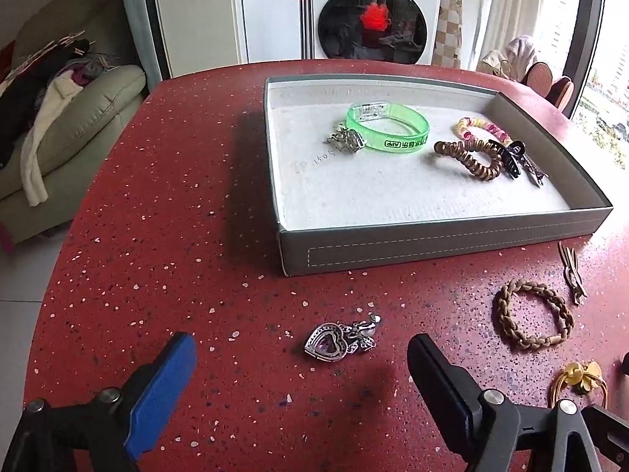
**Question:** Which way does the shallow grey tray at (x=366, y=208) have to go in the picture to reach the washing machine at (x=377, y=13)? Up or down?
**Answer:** Up.

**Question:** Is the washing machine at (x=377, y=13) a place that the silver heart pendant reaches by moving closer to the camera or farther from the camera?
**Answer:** Farther.

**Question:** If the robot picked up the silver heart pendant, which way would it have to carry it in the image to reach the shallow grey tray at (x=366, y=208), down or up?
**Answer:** Up.

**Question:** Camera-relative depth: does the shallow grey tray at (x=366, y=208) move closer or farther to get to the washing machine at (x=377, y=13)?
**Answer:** Farther.

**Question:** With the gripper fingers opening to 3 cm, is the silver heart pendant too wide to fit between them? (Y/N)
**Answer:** N.

